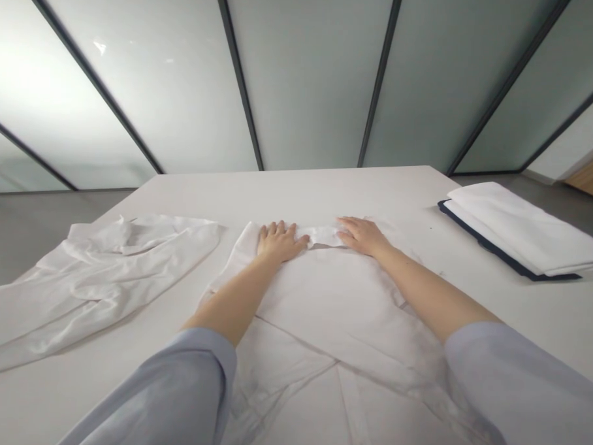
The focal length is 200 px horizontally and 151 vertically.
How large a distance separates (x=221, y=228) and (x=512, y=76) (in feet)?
7.869

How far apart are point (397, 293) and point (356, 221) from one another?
0.721 ft

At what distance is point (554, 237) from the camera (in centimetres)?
38.0

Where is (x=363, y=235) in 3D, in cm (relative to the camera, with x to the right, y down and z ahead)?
(15.4, 3.9, 45.6)

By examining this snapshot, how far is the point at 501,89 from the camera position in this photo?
143.9 cm

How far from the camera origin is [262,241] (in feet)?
1.599

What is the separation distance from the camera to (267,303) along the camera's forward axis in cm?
37.3

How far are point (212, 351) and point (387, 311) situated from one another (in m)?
0.271

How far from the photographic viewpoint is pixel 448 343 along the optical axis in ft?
0.855

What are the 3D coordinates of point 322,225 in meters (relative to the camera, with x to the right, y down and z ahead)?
(0.071, 0.009, 0.534)

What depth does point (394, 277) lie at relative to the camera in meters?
0.382

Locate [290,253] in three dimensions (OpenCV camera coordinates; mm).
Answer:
(-13, 91, 450)

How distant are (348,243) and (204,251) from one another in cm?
34.0

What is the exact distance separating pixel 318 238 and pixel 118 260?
0.443 meters

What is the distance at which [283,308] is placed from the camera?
0.361 meters

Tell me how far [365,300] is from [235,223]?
0.442 m

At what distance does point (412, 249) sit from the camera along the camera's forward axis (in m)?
0.459

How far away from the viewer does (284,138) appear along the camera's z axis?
5.888 ft
